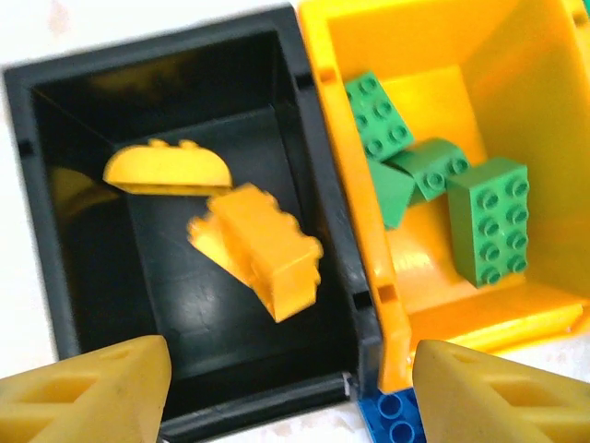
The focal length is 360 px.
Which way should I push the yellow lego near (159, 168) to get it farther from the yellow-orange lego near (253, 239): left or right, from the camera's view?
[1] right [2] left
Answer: [2]
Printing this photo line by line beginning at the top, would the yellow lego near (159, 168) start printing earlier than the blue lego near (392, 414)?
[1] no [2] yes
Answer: [2]
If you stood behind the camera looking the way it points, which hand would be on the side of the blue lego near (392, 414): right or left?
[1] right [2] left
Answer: [1]
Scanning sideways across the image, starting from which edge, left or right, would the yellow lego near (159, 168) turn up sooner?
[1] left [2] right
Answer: [1]
